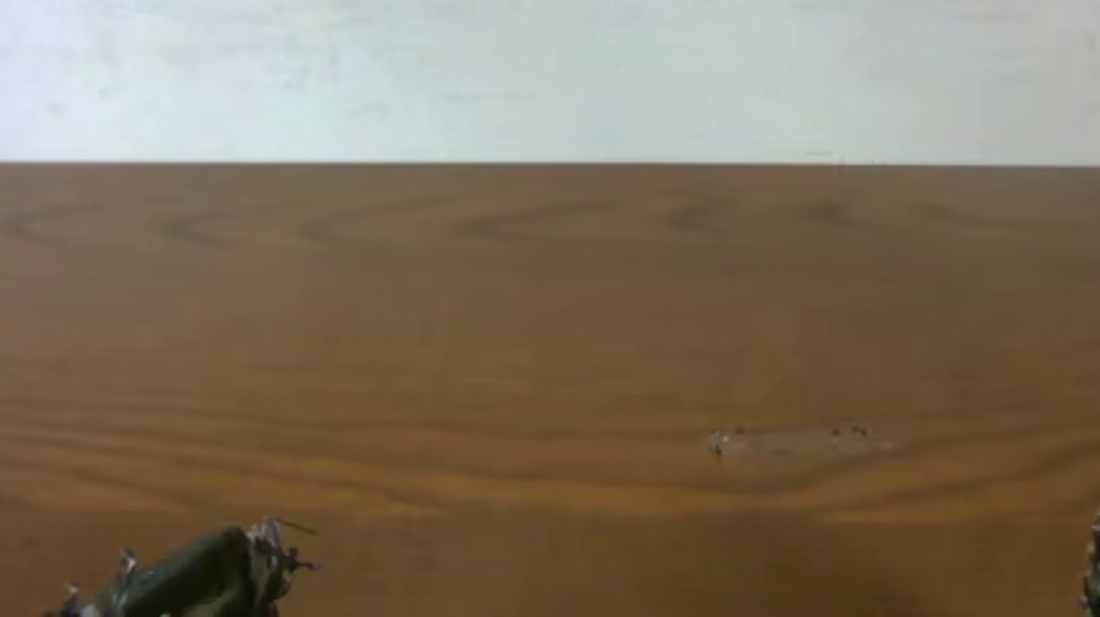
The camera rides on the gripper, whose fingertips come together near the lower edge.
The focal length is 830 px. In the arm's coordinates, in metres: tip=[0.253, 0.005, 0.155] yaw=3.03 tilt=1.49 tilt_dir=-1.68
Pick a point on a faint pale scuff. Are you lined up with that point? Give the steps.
Faint pale scuff: pixel (796, 443)
Where the gripper would land if lowered vertically: below the picture
Gap right in the picture ≈ 0.056 m
Gap up in the picture ≈ 0.216 m
Picture right, in the arm's axes = (cos(yaw), sin(yaw)) = (cos(3.03), sin(3.03)) = (-0.994, 0.111)
Picture up, in the arm's axes = (-sin(yaw), cos(yaw)) = (-0.111, -0.994)
Move = gap right × picture right + gap up × picture up = 0.056 × (-0.994, 0.111) + 0.216 × (-0.111, -0.994) = (-0.080, -0.208) m
Goal = tip + move = (0.253, 0.005) + (-0.080, -0.208) = (0.173, -0.203) m
Length of the move = √((-0.080)² + (-0.208)²) = 0.223 m
Lined up (within 0.02 m)? 0.223 ≥ 0.02, so no
